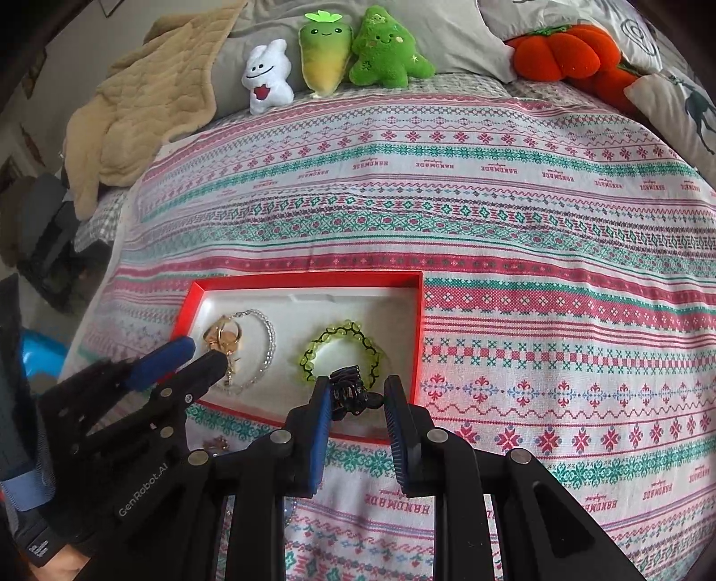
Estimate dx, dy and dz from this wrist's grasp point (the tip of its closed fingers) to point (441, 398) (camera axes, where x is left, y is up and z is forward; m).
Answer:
(-0.053, -0.019, 0.040)

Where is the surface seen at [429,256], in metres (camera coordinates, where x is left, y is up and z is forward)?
(-0.055, 0.046, 0.208)

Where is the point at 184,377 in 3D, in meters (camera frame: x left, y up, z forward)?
(0.094, -0.034, 0.124)

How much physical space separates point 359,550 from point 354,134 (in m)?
0.418

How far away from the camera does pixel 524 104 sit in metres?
0.251

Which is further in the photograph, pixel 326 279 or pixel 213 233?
pixel 213 233

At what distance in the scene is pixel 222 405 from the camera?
6.40 inches

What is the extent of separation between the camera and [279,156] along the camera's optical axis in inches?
12.98

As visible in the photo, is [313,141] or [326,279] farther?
[313,141]

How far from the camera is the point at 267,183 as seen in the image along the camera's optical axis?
32.4 centimetres

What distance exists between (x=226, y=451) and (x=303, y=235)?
0.665ft

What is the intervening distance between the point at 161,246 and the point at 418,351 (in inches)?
15.42

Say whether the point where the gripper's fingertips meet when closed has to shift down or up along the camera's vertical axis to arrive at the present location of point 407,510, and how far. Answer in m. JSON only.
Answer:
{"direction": "down", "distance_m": 0.084}

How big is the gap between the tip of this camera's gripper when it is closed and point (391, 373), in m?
0.024

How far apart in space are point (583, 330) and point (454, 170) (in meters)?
0.205

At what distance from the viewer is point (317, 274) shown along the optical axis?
0.170 m

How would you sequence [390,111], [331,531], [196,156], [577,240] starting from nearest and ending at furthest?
[331,531] → [577,240] → [390,111] → [196,156]

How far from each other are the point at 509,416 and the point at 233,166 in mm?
461

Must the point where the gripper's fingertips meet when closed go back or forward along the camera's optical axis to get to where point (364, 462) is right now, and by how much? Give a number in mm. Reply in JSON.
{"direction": "forward", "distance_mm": 30}

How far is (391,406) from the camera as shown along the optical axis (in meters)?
0.098

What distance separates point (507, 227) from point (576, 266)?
7.2 centimetres

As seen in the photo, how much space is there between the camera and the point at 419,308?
14.0 cm

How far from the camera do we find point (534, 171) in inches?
8.98

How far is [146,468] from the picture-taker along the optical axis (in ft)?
0.220

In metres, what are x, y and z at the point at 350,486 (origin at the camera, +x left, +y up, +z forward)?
(0.006, -0.111, 0.154)

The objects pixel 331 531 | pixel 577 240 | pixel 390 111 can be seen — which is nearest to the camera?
pixel 331 531

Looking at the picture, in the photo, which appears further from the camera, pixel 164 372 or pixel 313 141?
pixel 313 141
